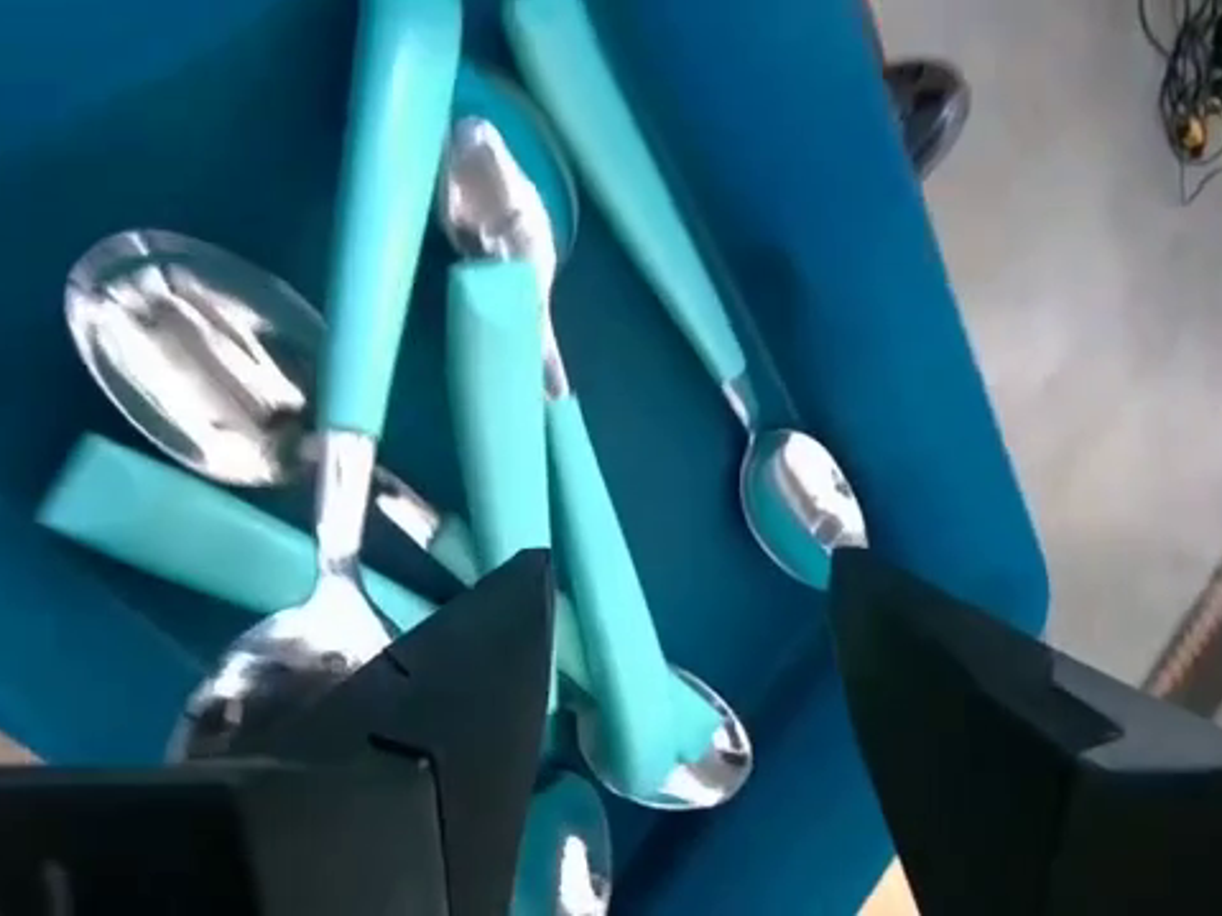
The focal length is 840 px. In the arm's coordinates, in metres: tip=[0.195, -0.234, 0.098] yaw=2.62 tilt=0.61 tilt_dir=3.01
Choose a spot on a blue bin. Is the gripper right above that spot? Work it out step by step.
Blue bin: pixel (44, 123)
Where the gripper would land: (472, 496)
Gap right in the picture: about -0.071 m
Gap up in the picture: about 0.071 m
Picture right, in the arm's axes = (cos(yaw), sin(yaw)) = (cos(2.62), sin(2.62)) = (-0.867, 0.498)
Picture up, in the arm's axes = (-sin(yaw), cos(yaw)) = (-0.498, -0.867)
Move = gap right * picture right + gap up * picture up = -0.071 * (-0.867, 0.498) + 0.071 * (-0.498, -0.867) = (0.026, -0.097) m
Goal = tip + move = (0.195, -0.234) + (0.026, -0.097) = (0.221, -0.331) m
Distance to move = sqrt(0.026^2 + (-0.097)^2) = 0.100 m
Lined up (within 0.02 m)? 0.100 >= 0.02, so no
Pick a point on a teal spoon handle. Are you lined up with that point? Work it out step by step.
Teal spoon handle: pixel (409, 39)
Where the gripper would land: (472, 496)
Gap right in the picture: about -0.012 m
Gap up in the picture: about 0.090 m
Picture right, in the arm's axes = (cos(yaw), sin(yaw)) = (cos(2.62), sin(2.62)) = (-0.867, 0.498)
Picture up, in the arm's axes = (-sin(yaw), cos(yaw)) = (-0.498, -0.867)
Move = gap right * picture right + gap up * picture up = -0.012 * (-0.867, 0.498) + 0.090 * (-0.498, -0.867) = (-0.034, -0.084) m
Goal = tip + move = (0.195, -0.234) + (-0.034, -0.084) = (0.161, -0.318) m
Distance to move = sqrt((-0.034)^2 + (-0.084)^2) = 0.091 m
Lined up (within 0.02 m)? 0.091 >= 0.02, so no
